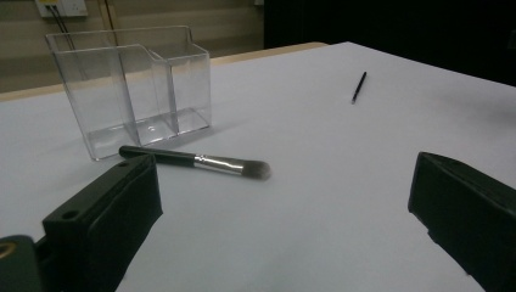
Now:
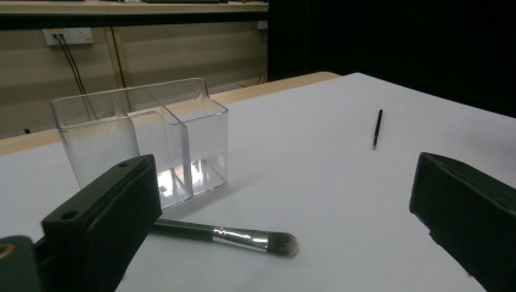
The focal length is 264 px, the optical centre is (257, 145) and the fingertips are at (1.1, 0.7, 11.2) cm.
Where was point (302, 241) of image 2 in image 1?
[275, 168]
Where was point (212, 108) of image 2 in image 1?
[195, 53]
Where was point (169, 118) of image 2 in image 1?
[155, 57]
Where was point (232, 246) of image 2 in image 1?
[211, 171]
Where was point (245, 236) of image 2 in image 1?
[223, 163]
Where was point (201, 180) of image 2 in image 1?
[186, 123]
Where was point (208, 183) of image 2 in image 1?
[193, 124]
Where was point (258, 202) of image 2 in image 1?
[238, 140]
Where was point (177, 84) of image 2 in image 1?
[163, 31]
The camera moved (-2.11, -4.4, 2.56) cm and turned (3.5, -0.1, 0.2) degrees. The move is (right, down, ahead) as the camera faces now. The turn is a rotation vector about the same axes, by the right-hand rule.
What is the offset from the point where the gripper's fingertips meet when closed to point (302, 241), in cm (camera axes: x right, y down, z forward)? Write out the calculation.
Match in image 1: (275, 168)
Lens distortion: small
Corrected for the turn = (275, 168) rotated by (-3.5, 0.1, -0.2) degrees = (276, 184)
Parallax in y = 184 − 241 = -57 px
Pixels from centre = 184 − 145 = 39 px
Depth = (focal length × move down − pixels from centre × move ahead) / parallax = (264 × (-4.4) − 39 × 2.56) / (-57) = (-1161.6 − 99.84) / (-57) = -1261.44 / (-57) = 22.1 cm
Right of the camera = (x − centre x) × depth / focal length = (302 − 257) × 22.1 / 264 = 3.8 cm
Down from the camera = (y − centre y) × depth / focal length = (241 − 145) × 22.1 / 264 = 8.0 cm
Offset = (right, down, depth) − fingertips = (3.8, 8.0, 22.1) − (1.1, 0.7, 11.2) = (2.7, 7.3, 10.9) cm
Is that point where the fingertips would close? no
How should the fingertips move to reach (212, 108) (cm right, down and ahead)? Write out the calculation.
Match in image 1: (195, 53)
Lens distortion: small
Corrected for the turn = (195, 53) rotated by (-3.5, 0.1, -0.2) degrees = (196, 71)
Parallax in y = 71 − 108 = -37 px
Pixels from centre = 71 − 145 = -74 px
Depth = (focal length × move down − pixels from centre × move ahead) / parallax = (264 × (-4.4) − (-74) × 2.56) / (-37) = (-1161.6 − (-189.44)) / (-37) = -972.16 / (-37) = 26.3 cm
Right of the camera = (x − centre x) × depth / focal length = (212 − 257) × 26.3 / 264 = -4.5 cm
Down from the camera = (y − centre y) × depth / focal length = (108 − 145) × 26.3 / 264 = -3.7 cm
Offset = (right, down, depth) − fingertips = (-4.5, -3.7, 26.3) − (1.1, 0.7, 11.2) = (-5.6, -4.4, 15.1) cm
Is that point where the fingertips would close? no
